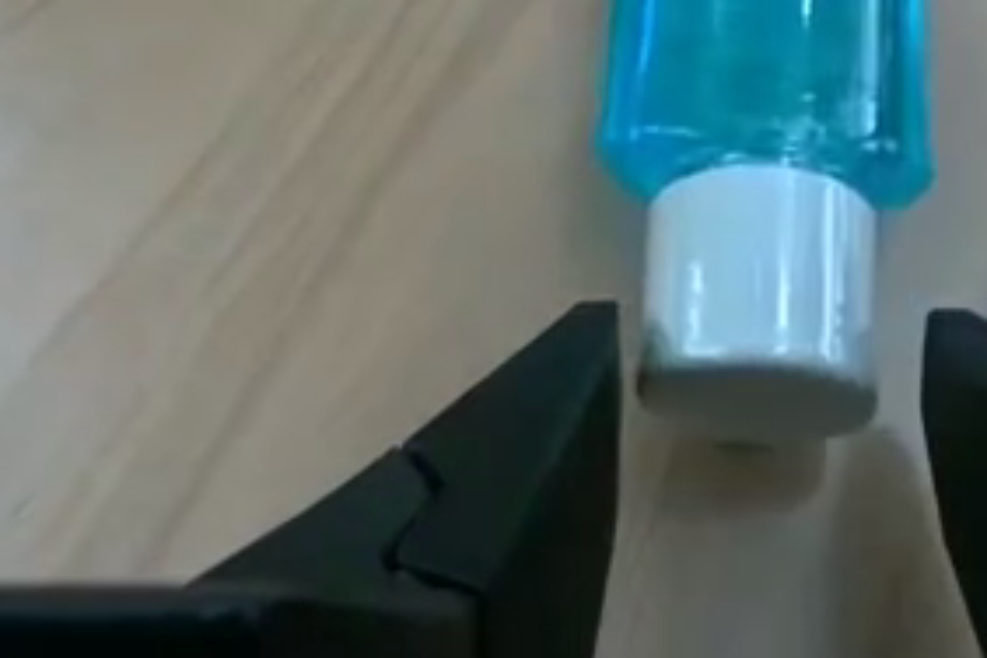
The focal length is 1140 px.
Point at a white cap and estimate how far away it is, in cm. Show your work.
Pixel: (764, 232)
Opposite edges: (757, 166), (757, 442)
Size in pixels = 442 - 166 = 276 px
True size ≈ 2.6 cm
Depth = focal length × true size / size in pixels = 1140 × 2.6 / 276 = 10.7 cm
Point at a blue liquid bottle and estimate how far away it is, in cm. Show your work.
Pixel: (764, 134)
Opposite edges: (610, 73), (922, 73)
Size in pixels = 922 - 610 = 312 px
True size ≈ 3.3 cm
Depth = focal length × true size / size in pixels = 1140 × 3.3 / 312 = 12.1 cm
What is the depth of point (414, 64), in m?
0.135
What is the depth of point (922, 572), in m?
0.109
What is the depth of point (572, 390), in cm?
8.6
